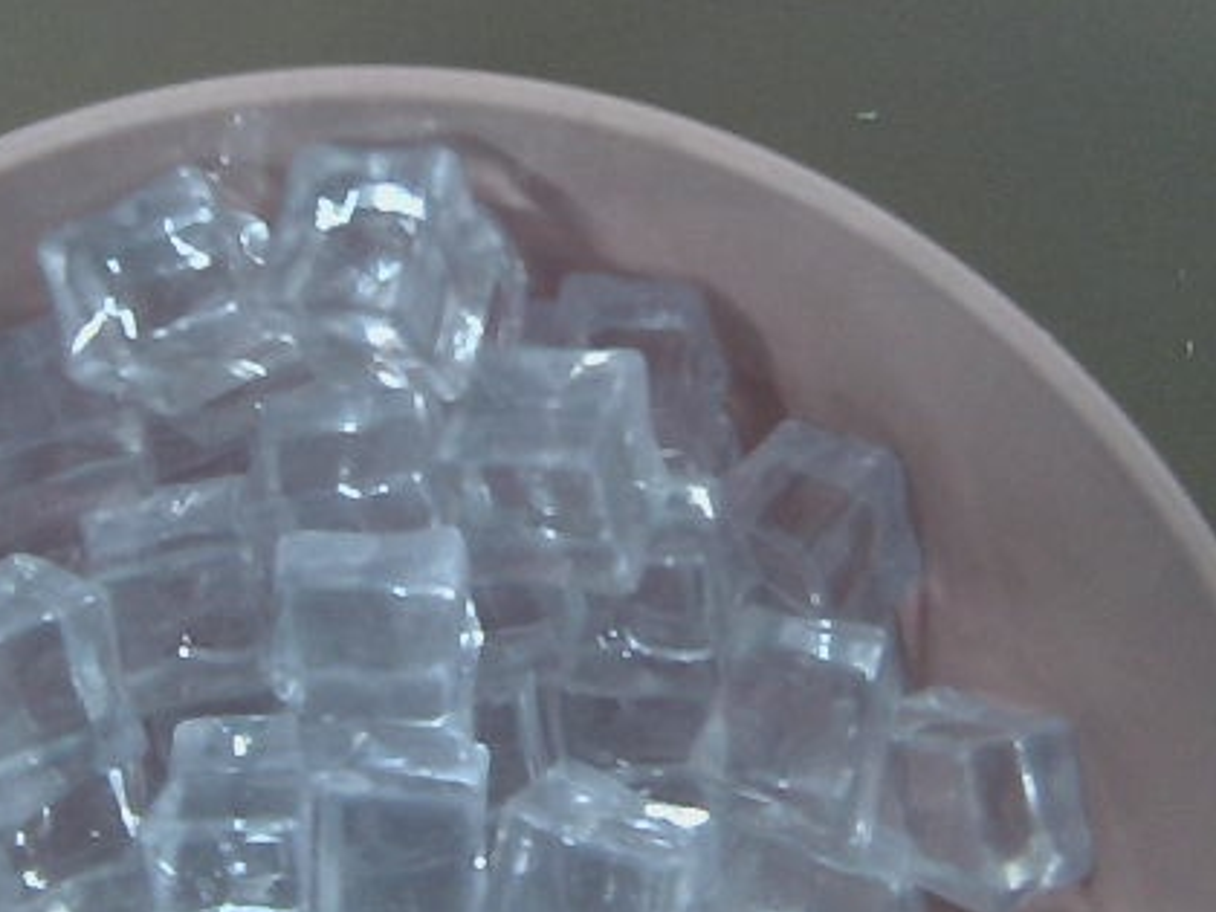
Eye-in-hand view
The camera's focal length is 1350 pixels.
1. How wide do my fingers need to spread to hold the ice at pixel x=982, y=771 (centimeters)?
2.4 centimeters
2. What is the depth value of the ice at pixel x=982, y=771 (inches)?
6.9 inches
